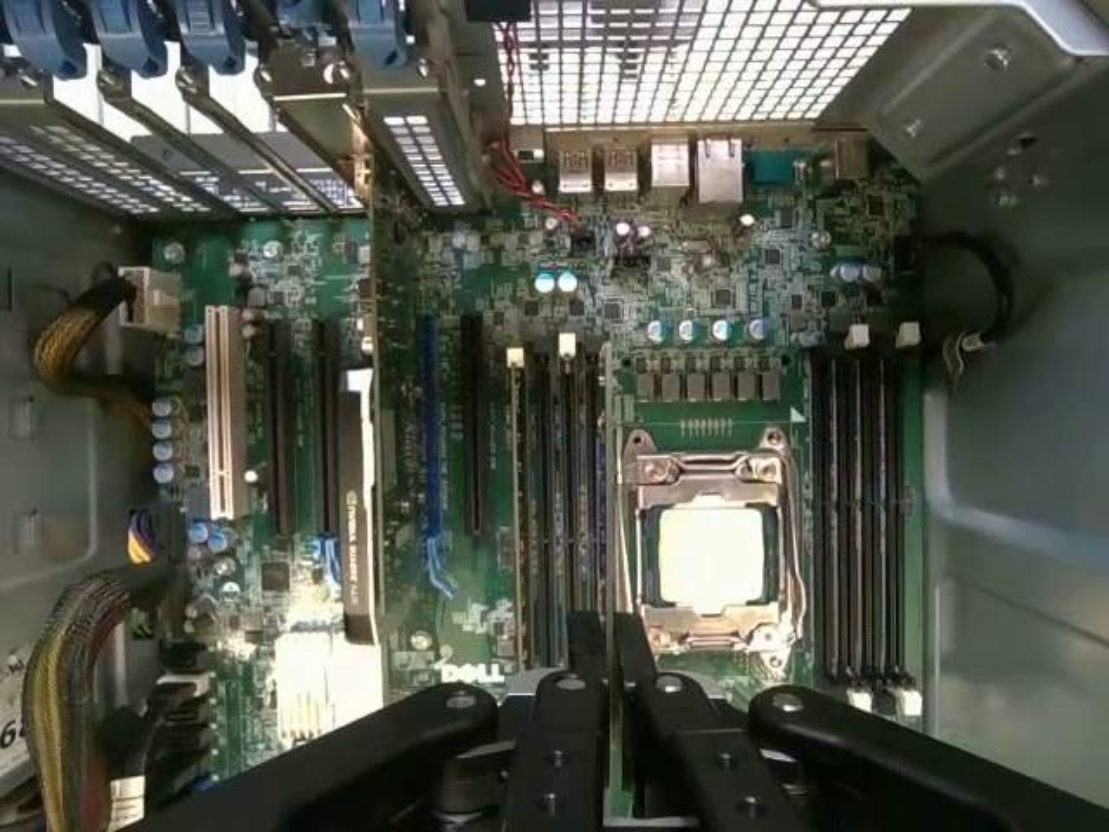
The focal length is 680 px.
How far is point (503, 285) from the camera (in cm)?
28.5
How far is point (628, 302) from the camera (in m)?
0.284
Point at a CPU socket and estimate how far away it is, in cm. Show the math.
Pixel: (711, 533)
Endpoints: (708, 453), (713, 648)
Span in the image = √((713 - 708)² + (648 - 453)²) = 195 px
True span ≈ 8.1 cm
Depth = focal length · true span / span in the image = 680 · 8.1 / 195 = 28.2 cm
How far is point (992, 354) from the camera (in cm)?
24.4
